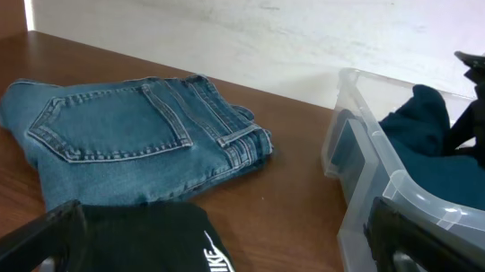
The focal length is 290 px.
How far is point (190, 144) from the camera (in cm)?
32.7
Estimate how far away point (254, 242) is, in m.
0.294
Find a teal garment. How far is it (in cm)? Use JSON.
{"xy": [451, 177], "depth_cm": 26.0}
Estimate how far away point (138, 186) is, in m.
0.275
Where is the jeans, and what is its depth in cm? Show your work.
Pixel: (132, 142)
Endpoints: (19, 144), (269, 139)
Span in the image = √((269 - 19)² + (144 - 139)²) = 250 px
Physical span ≈ 26.4 cm
Depth = focal length · physical span / span in the image = 290 · 26.4 / 250 = 30.6 cm
